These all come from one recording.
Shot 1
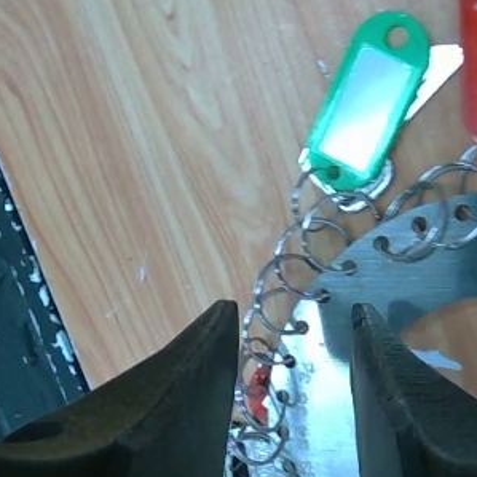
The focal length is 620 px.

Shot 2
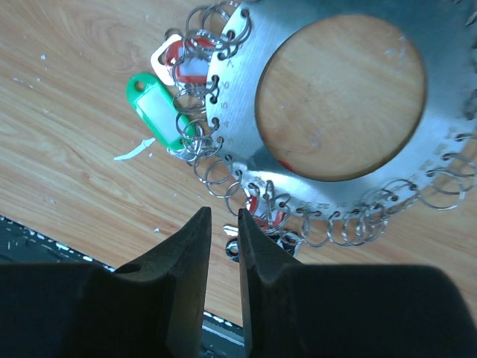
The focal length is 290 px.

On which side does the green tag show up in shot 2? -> left
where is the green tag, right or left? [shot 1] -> right
